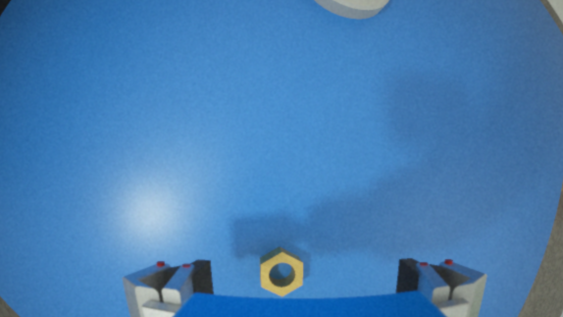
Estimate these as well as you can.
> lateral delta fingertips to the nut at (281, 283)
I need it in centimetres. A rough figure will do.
2 cm left
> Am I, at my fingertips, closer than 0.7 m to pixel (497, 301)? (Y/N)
Y
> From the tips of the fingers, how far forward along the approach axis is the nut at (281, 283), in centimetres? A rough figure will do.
6 cm
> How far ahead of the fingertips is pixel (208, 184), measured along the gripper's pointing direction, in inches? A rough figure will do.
2 in
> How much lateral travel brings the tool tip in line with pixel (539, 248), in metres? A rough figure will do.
0.40 m right
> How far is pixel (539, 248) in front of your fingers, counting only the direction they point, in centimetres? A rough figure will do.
16 cm
